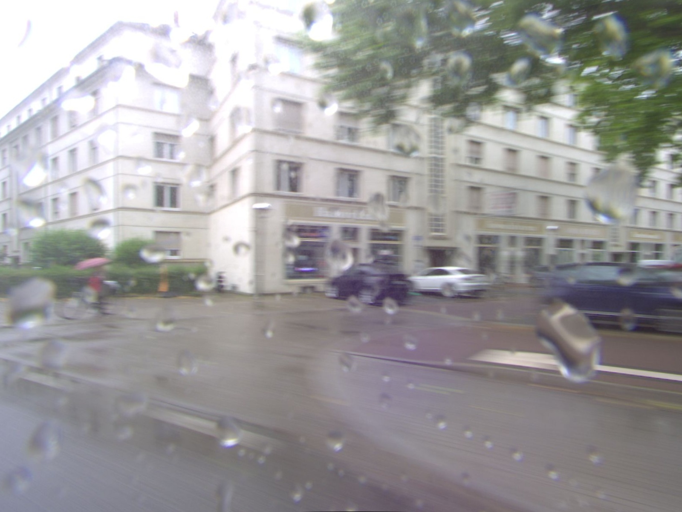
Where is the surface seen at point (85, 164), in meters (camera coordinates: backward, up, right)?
(-29.44, 6.05, -17.55)

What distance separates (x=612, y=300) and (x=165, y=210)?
2514cm

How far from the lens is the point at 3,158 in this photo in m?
43.1

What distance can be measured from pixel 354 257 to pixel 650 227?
34.3m

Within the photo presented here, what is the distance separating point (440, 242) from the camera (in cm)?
2681

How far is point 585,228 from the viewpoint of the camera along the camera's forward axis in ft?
114

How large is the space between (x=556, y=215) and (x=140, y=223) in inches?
1190

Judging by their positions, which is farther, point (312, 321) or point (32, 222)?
point (32, 222)

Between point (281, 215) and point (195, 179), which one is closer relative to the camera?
point (281, 215)

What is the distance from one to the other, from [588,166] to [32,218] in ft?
158

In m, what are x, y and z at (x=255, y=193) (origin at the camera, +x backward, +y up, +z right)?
(-20.58, 2.91, -4.18)

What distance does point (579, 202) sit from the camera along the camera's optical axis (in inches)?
1358

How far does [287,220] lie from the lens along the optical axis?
70.3 ft

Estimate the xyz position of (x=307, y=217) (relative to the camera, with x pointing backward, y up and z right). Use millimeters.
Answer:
(-22019, 1946, -1711)

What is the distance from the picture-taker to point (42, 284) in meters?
19.5

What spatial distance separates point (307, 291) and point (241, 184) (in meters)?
6.51

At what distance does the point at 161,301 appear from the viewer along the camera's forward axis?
1668 centimetres

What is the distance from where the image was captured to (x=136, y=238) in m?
21.2

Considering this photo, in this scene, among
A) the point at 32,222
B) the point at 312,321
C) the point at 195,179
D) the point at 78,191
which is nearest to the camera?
the point at 312,321

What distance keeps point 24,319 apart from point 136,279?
6823 mm

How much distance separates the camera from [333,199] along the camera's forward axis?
74.9ft

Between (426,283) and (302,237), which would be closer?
(426,283)

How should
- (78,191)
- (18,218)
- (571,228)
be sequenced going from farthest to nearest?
1. (18,218)
2. (571,228)
3. (78,191)
